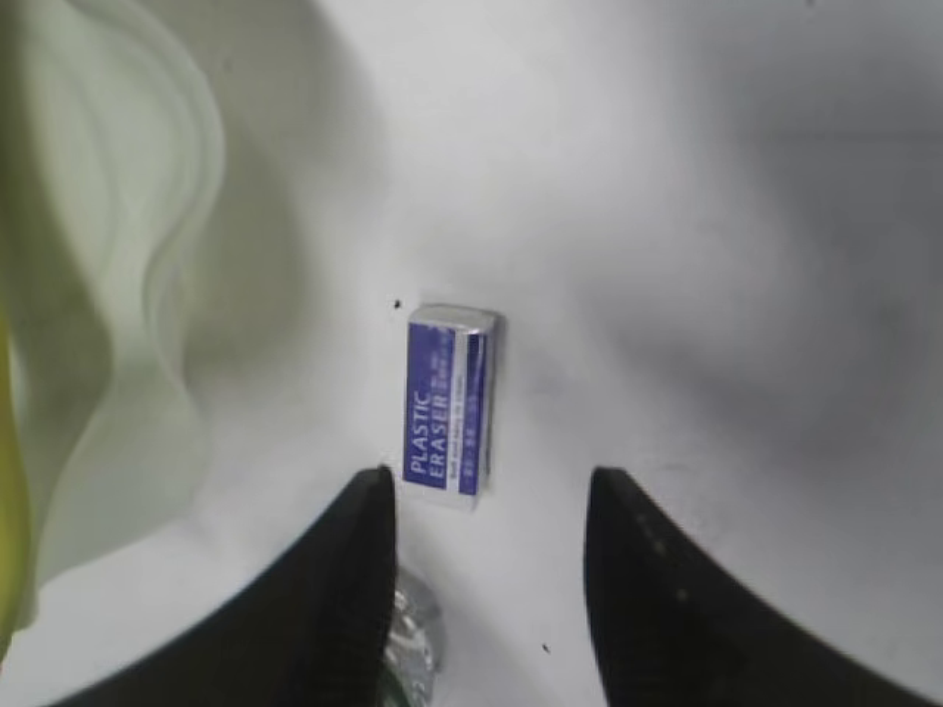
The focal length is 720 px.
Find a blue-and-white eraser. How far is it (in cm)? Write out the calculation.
Position in the image: (450, 361)
Edges: (442, 501), (454, 307)
Size in the image = √((454 - 442)² + (501 - 307)²) = 194 px
Real size ≈ 5.2 cm
Distance from the camera = focal length · real size / size in the image = 720 · 5.2 / 194 = 19.3 cm
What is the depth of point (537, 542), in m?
0.201
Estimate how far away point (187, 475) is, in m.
0.226
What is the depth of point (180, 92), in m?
0.187
